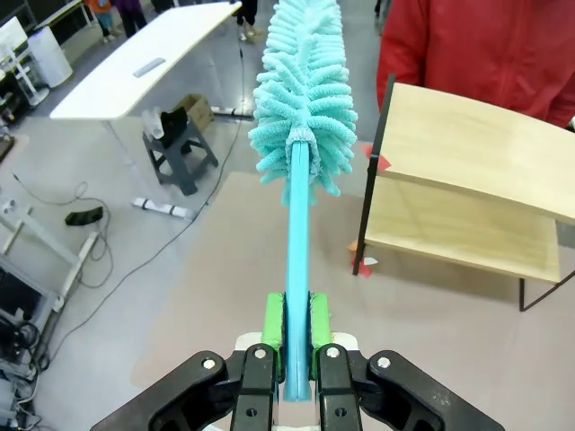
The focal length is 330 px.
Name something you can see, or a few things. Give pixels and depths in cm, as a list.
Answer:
- turquoise duster (301, 100): 16.7 cm

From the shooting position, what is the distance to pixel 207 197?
1.981m

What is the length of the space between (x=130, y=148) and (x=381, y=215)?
235.8 centimetres

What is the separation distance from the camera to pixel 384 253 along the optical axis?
0.702m

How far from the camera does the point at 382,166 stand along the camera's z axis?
15.66 inches

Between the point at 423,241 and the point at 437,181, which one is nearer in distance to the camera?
the point at 437,181

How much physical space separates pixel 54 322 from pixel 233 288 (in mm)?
1683

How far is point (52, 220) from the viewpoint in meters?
2.030

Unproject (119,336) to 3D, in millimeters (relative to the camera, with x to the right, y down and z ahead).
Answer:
(-947, 621, 1521)

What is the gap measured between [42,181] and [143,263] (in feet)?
5.251

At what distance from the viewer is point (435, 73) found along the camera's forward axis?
615 millimetres

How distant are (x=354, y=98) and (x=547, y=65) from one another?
2.027 metres

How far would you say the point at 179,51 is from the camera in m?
1.365

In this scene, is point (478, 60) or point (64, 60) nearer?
point (478, 60)

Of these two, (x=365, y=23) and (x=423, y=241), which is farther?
(x=365, y=23)

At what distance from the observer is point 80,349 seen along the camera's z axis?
1475mm

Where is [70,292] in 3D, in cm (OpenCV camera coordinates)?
(-140.0, 44.3, 168.0)

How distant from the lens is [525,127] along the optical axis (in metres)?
0.417
